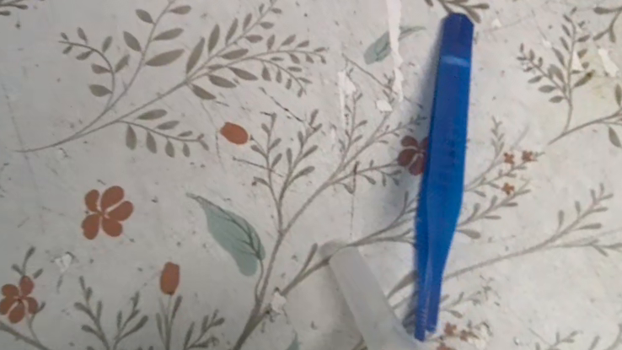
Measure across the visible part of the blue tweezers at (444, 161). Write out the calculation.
Actual size ~ 10.5 cm
Edge pixels: (422, 340), (463, 15)
Size in the image = sqrt((463 - 422)**2 + (340 - 15)**2) = 328 px
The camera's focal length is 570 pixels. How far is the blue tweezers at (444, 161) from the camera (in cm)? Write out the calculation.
Depth = focal length * actual size / size in the image = 570 * 10.5 / 328 = 18.2 cm
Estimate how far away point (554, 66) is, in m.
0.202
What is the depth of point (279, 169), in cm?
19.0
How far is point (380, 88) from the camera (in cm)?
19.7
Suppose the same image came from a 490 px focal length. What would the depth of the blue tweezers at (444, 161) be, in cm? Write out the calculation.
Depth = focal length * actual size / size in the image = 490 * 10.5 / 328 = 15.7 cm
